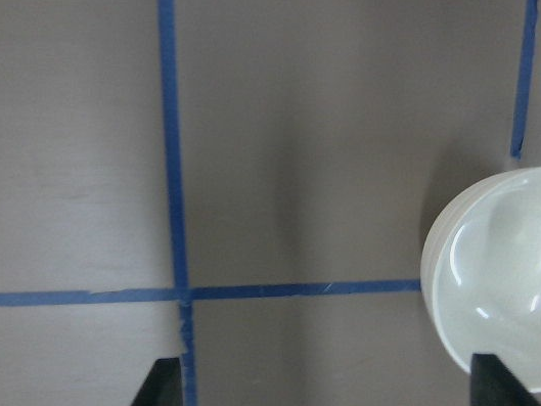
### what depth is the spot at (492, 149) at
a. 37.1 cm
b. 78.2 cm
a

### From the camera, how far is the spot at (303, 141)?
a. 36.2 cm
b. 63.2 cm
a

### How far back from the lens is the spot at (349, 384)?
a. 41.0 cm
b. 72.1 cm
a

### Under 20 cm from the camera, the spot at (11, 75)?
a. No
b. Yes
a

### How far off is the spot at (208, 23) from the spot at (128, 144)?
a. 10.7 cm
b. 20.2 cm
a

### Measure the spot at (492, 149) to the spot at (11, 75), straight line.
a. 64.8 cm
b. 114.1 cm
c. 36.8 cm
c

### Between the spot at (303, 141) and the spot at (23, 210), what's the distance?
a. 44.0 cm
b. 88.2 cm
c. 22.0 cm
c

